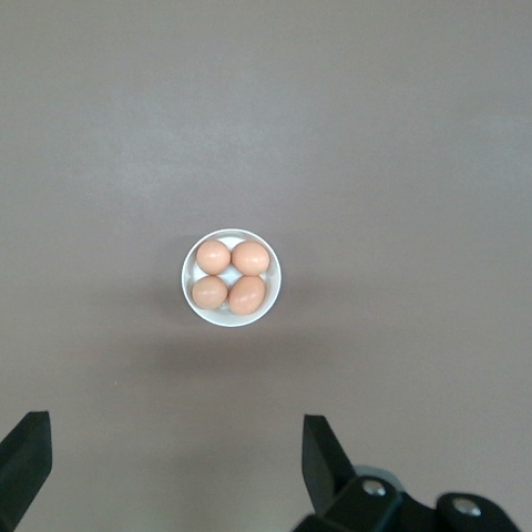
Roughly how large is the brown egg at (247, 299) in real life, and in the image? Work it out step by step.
Real span ≈ 4.6 cm
Endpoints: (247, 276), (247, 314)
Apparent span = 314 − 276 = 38 px
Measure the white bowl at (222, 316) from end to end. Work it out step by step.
Real span ≈ 12.1 cm
Endpoints: (231, 228), (231, 326)
Apparent span = 326 − 228 = 98 px
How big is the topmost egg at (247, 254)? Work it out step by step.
Real span ≈ 4.4 cm
Endpoints: (238, 245), (264, 271)
Apparent span = √((264 − 238)² + (271 − 245)²) = 37 px
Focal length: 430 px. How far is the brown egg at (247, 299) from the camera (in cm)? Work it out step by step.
Depth = focal length × real span / apparent span = 430 × 4.6 / 38 = 52.1 cm
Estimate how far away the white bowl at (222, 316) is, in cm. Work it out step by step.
Depth = focal length × real span / apparent span = 430 × 12.1 / 98 = 53.1 cm
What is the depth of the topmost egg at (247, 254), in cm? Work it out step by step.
Depth = focal length × real span / apparent span = 430 × 4.4 / 37 = 51.1 cm
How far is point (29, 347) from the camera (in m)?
0.575
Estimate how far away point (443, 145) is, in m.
0.545
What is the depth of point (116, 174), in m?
0.545
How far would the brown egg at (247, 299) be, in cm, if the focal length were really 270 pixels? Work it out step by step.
Depth = focal length × real span / apparent span = 270 × 4.6 / 38 = 32.7 cm
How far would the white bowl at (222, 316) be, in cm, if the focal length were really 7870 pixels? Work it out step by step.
Depth = focal length × real span / apparent span = 7870 × 12.1 / 98 = 971.7 cm
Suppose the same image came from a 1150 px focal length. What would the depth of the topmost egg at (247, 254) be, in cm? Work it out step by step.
Depth = focal length × real span / apparent span = 1150 × 4.4 / 37 = 136.8 cm
